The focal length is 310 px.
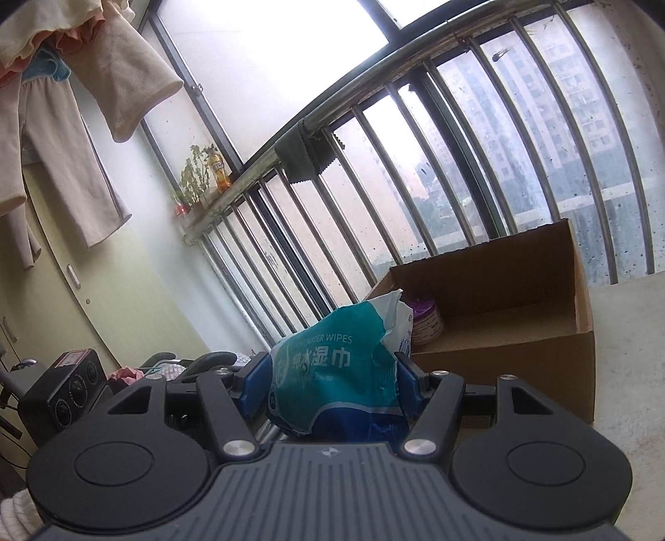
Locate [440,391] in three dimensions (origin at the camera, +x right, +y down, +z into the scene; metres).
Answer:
(0.031, 0.031, 0.082)

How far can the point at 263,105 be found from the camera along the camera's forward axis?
3.357ft

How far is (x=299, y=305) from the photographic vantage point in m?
1.348

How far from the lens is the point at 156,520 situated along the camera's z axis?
3.3 cm

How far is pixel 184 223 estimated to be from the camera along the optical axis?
157.1 cm

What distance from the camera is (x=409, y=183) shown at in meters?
0.836

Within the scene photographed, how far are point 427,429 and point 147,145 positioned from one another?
203.8cm

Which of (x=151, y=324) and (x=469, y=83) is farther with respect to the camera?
(x=151, y=324)

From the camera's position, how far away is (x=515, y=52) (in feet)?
1.543

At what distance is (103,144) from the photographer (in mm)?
1222

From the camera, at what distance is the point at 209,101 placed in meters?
1.147

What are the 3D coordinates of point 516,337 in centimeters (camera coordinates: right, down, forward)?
(23.7, 7.1, 34.7)

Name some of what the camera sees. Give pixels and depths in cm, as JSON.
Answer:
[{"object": "open cardboard box", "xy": [520, 316], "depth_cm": 37.2}, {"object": "purple-lidded jar", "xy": [424, 323], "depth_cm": 44.2}]

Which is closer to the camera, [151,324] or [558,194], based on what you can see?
[558,194]

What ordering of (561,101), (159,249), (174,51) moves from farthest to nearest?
1. (159,249)
2. (174,51)
3. (561,101)

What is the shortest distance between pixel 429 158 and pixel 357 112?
0.781ft

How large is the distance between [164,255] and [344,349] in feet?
5.536

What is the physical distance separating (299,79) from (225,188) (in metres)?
0.565
